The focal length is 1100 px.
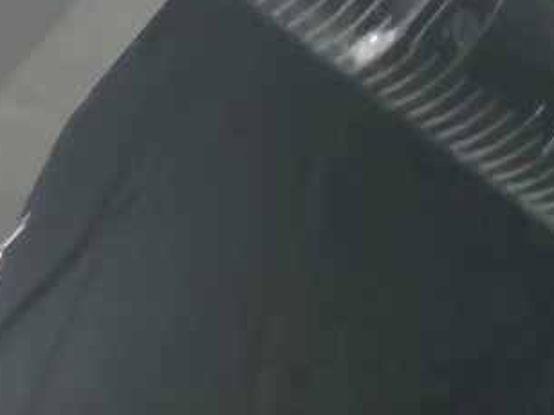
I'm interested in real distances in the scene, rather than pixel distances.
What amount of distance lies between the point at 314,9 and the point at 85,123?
0.754 meters

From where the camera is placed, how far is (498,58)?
0.529ft

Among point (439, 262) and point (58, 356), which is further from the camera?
point (58, 356)

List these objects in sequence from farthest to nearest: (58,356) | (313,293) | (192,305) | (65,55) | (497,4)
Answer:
(65,55)
(58,356)
(192,305)
(313,293)
(497,4)

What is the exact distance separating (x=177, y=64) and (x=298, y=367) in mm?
431

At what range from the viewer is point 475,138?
0.549 feet

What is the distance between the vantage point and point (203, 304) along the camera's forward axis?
41.1 centimetres

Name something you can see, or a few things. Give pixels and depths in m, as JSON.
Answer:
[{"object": "cylinder", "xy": [448, 65], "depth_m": 0.161}]

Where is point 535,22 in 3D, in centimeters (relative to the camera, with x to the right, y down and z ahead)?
(3.6, -2.6, 16.4)

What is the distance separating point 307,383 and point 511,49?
0.525 ft

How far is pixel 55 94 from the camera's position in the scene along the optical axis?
2.000 m

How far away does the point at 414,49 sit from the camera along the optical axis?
160mm

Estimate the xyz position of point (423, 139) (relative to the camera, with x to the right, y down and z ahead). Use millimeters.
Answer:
(43, -20, 336)

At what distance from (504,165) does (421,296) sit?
115mm

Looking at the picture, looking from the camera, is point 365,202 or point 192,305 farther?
point 192,305

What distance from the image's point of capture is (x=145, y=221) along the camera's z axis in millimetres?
552

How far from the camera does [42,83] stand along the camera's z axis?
1.984m

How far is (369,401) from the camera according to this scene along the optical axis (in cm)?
27.2
